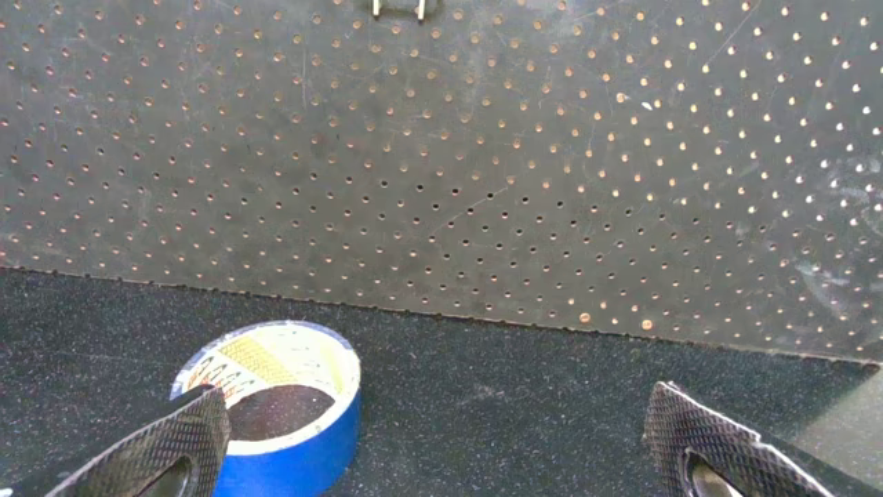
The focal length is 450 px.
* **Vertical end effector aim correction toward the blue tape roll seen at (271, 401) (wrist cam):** down
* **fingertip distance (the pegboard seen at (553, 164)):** 26 centimeters
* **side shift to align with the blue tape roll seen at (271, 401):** left by 11 centimeters
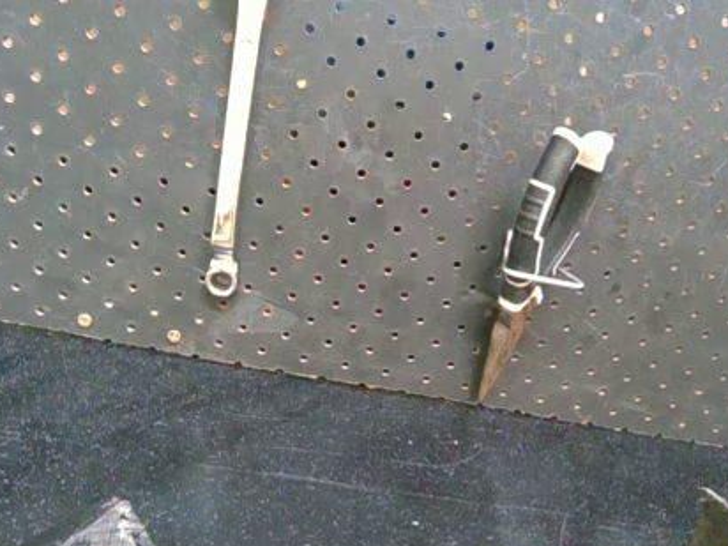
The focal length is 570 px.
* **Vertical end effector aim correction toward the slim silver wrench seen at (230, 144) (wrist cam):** up
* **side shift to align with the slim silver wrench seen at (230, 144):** left by 10 centimeters
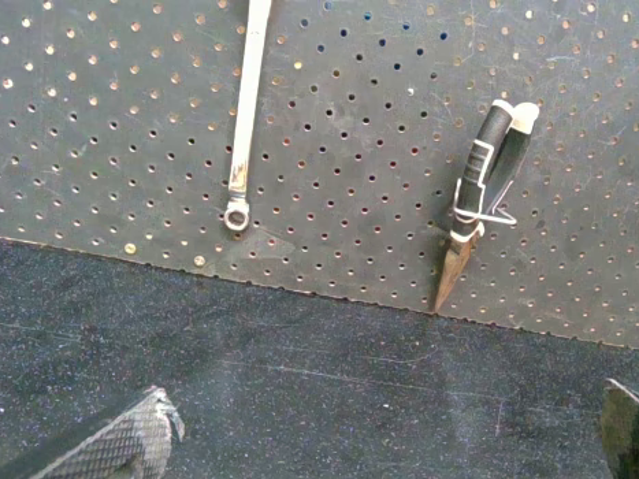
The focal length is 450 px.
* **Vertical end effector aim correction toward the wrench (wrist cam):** up
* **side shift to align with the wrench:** left by 10 centimeters
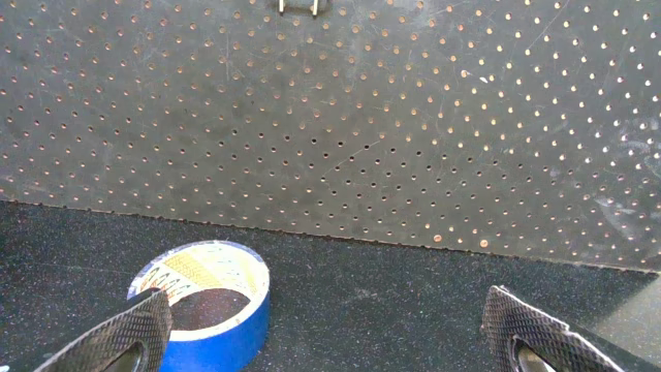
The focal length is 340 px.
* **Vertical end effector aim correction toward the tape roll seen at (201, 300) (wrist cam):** down
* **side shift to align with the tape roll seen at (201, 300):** left by 11 centimeters
